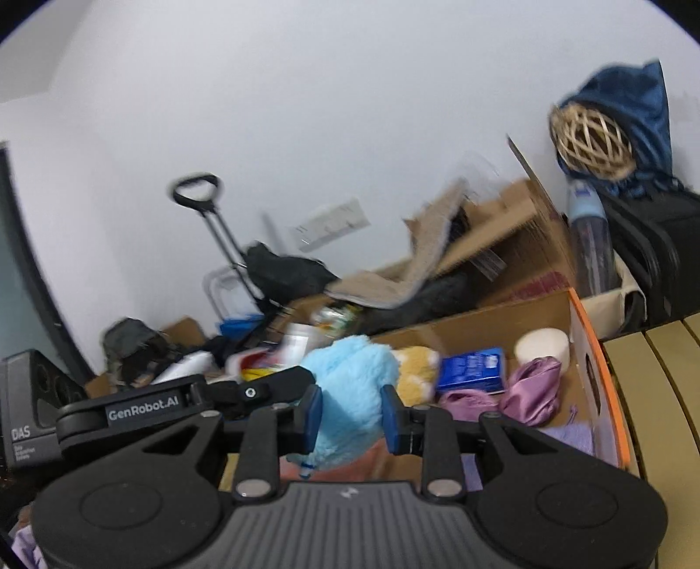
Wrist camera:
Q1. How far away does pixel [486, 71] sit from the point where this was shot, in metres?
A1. Its depth is about 0.600 metres.

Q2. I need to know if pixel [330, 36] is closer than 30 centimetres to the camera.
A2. No.

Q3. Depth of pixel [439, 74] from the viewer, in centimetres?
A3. Pixel [439, 74] sits about 65.1 centimetres away.

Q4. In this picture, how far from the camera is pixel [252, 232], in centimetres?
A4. Estimated at 109.4 centimetres.

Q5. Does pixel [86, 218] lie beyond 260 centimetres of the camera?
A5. No.

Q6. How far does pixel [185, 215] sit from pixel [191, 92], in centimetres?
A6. 50.6 centimetres

